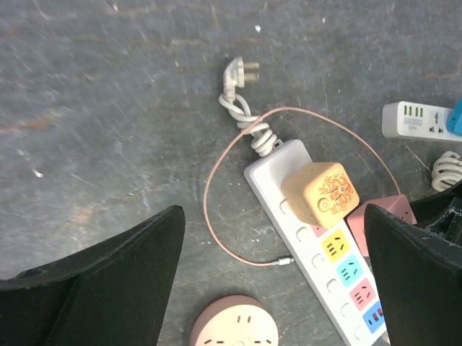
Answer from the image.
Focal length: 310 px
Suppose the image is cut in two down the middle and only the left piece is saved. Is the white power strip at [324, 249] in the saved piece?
no
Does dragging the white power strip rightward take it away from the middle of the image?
yes
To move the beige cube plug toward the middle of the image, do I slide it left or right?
left
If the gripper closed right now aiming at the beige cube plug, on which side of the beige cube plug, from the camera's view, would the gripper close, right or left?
left
